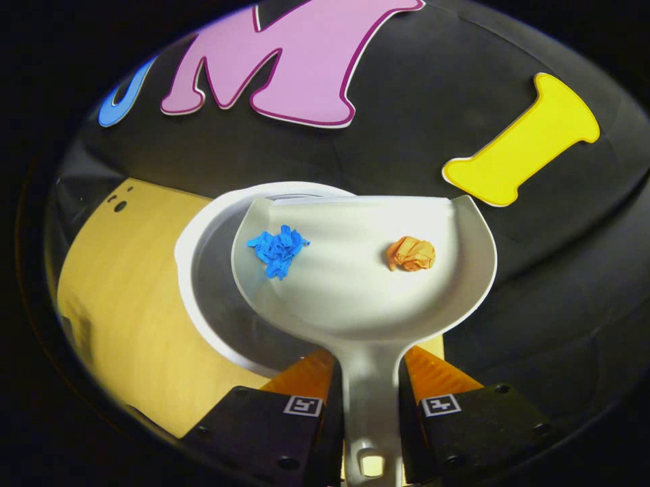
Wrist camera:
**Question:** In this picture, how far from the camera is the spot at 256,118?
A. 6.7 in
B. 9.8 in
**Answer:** B.

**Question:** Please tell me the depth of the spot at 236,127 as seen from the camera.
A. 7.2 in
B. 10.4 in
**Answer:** B.

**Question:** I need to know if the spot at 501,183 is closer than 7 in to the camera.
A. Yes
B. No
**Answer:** B.

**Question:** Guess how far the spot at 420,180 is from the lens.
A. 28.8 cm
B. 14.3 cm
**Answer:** A.

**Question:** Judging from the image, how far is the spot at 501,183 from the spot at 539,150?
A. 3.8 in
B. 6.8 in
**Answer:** A.

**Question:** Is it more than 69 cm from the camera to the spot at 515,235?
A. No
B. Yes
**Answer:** A.

